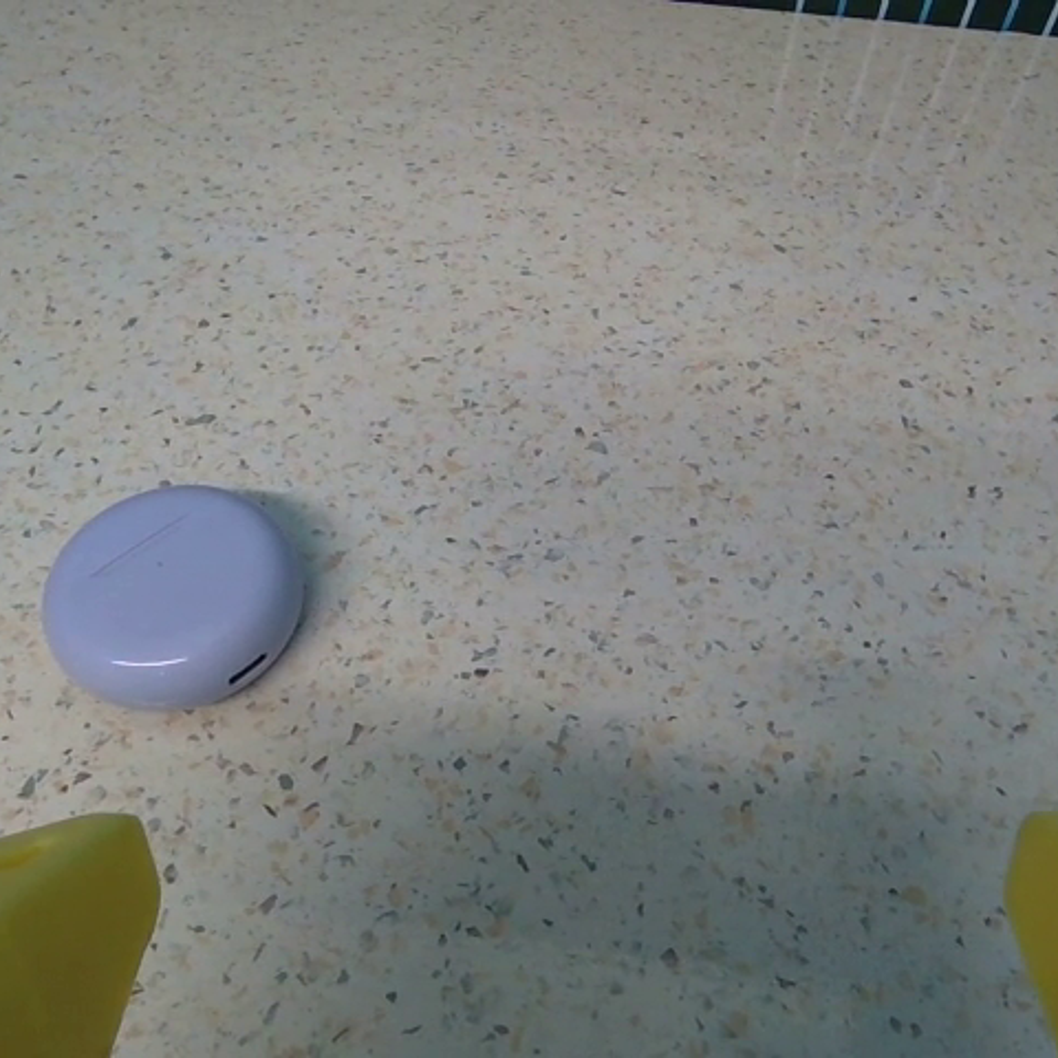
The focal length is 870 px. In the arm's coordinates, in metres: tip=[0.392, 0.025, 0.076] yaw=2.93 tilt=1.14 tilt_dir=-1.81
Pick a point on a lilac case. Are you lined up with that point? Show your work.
Lilac case: pixel (173, 596)
Spot straight below the gripper: (554, 990)
Offset right in the image ≈ -0.074 m
Offset up in the image ≈ 0.064 m
Image right, in the arm's axes = (cos(yaw), sin(yaw)) = (cos(2.93), sin(2.93)) = (-0.978, 0.210)
Image up, in the arm's axes = (-sin(yaw), cos(yaw)) = (-0.210, -0.978)
Move = offset right · image right + offset up · image up = -0.074 · (-0.978, 0.210) + 0.064 · (-0.210, -0.978) = (0.059, -0.078) m
Goal = tip + move = (0.392, 0.025) + (0.059, -0.078) = (0.451, -0.053) m
Distance to move = √(0.059² + (-0.078)²) = 0.098 m
Lined up (within 0.02 m)? 0.098 ≥ 0.02, so no
